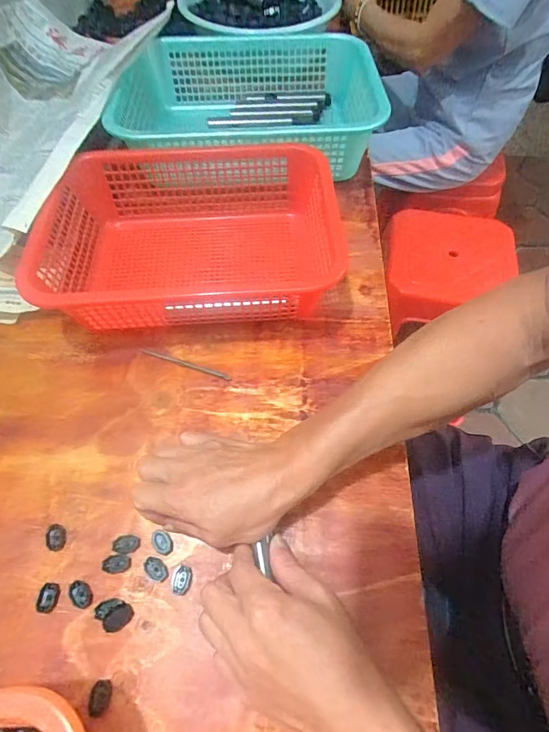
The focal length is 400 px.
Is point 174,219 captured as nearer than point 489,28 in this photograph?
Yes

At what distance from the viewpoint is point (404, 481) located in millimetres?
384

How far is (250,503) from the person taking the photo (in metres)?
0.320

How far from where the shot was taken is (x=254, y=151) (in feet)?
1.742

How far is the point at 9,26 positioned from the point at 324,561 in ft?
3.002

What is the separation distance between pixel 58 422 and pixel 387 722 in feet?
1.250

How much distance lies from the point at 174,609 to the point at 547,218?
71.55 inches

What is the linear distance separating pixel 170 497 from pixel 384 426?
0.183m

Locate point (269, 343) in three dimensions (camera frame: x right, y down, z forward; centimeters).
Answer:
(-0.6, -2.7, 47.5)

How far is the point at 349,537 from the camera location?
361 mm

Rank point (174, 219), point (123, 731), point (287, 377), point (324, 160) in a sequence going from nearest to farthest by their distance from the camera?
point (123, 731), point (287, 377), point (324, 160), point (174, 219)

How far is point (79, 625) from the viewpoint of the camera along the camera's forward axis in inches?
13.10

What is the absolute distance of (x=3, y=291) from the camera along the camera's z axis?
491 millimetres

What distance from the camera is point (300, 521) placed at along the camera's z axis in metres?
0.369

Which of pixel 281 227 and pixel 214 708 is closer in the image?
pixel 214 708

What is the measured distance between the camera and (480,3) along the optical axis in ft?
2.132

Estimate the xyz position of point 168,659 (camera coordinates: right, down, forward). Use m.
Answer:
(-0.084, 0.233, 0.319)

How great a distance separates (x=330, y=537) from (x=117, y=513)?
198 mm

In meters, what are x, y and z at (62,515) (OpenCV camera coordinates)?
(-0.197, 0.140, 0.378)

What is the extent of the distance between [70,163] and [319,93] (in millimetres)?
475

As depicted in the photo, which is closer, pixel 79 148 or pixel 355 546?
pixel 355 546

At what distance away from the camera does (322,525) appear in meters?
0.367

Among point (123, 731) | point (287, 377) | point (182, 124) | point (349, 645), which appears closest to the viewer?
point (349, 645)
